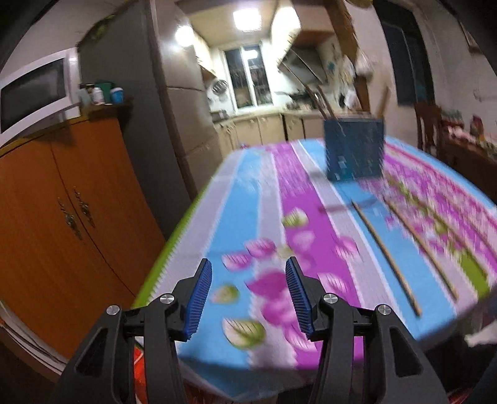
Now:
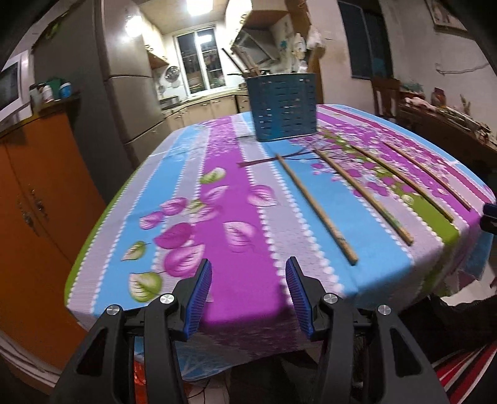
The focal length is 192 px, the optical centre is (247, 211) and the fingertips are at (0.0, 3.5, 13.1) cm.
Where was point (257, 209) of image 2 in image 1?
[347, 265]
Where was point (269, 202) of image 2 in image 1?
[356, 258]
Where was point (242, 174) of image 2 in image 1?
[325, 221]
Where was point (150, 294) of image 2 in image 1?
[250, 341]
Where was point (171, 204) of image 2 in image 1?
[257, 246]
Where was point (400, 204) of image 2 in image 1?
[452, 263]
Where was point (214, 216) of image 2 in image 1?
[306, 267]
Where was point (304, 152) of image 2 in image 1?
[375, 201]
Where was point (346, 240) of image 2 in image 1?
[415, 298]
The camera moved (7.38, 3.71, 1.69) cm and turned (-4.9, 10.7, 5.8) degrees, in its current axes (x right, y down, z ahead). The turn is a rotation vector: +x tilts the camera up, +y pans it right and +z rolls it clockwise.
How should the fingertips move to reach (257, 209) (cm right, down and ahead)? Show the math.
Match in image 1: (347, 265)
Lens distortion: too large to triangulate
Depth ≈ 21.2 cm
Right of the camera = (x - centre x) × depth / focal length = (257 - 247) × 21.2 / 192 = 1.1 cm
Down from the camera = (y - centre y) × depth / focal length = (209 - 211) × 21.2 / 192 = -0.2 cm
Offset = (right, down, depth) - fingertips = (1.1, -0.2, 21.2) - (0.0, 3.5, 13.1) = (1.1, -3.7, 8.1) cm
Between the fingers? no
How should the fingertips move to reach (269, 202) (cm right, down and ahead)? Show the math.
Match in image 1: (356, 258)
Lens distortion: too large to triangulate
Depth ≈ 21.7 cm
Right of the camera = (x - centre x) × depth / focal length = (269 - 247) × 21.7 / 192 = 2.5 cm
Down from the camera = (y - centre y) × depth / focal length = (202 - 211) × 21.7 / 192 = -1.0 cm
Offset = (right, down, depth) - fingertips = (2.5, -1.0, 21.7) - (0.0, 3.5, 13.1) = (2.5, -4.5, 8.6) cm
Between the fingers? no
